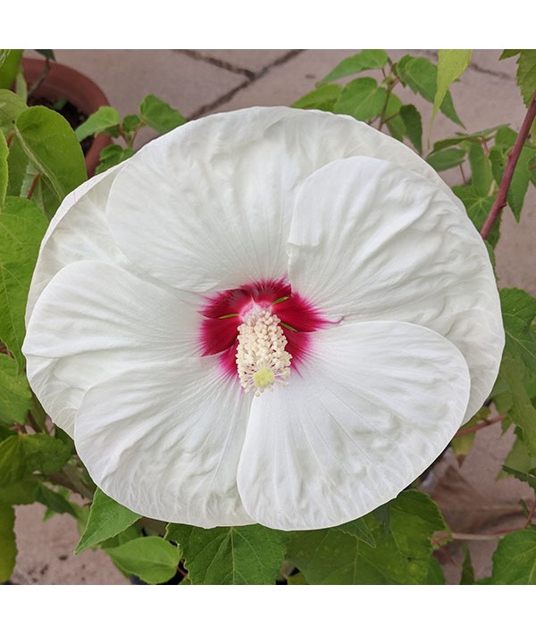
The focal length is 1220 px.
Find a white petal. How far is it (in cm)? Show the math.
Pixel: (231, 191)
Opposite edges: (119, 242), (371, 129)
Size in pixels = sqrt((371 - 119)^2 + (242 - 129)^2) = 276 px
Actual size: about 12.0 cm
Depth = focal length * actual size / size in pixels = 1220 * 12.0 / 276 = 53.0 cm
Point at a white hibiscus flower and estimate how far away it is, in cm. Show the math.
Pixel: (263, 318)
Opposite edges: (24, 350), (496, 289)
Size in pixels = sqrt((496 - 24)^2 + (350 - 289)^2) = 476 px
Actual size: about 21.6 cm
Depth = focal length * actual size / size in pixels = 1220 * 21.6 / 476 = 55.4 cm
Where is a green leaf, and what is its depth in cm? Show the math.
Pixel: (368, 560)
Opposite edges: (297, 565), (443, 528)
Size in pixels = sqrt((443 - 297)^2 + (565 - 528)^2) = 151 px
Actual size: about 9.0 cm
Depth = focal length * actual size / size in pixels = 1220 * 9.0 / 151 = 72.7 cm
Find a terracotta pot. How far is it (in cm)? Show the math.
Pixel: (72, 95)
Opposite edges: (28, 57), (105, 146)
Size in pixels = sqrt((105 - 28)^2 + (146 - 57)^2) = 118 px
Actual size: about 12.0 cm
Depth = focal length * actual size / size in pixels = 1220 * 12.0 / 118 = 124.1 cm
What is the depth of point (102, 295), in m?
0.550
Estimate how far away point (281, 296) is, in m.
0.577
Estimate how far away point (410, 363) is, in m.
0.546
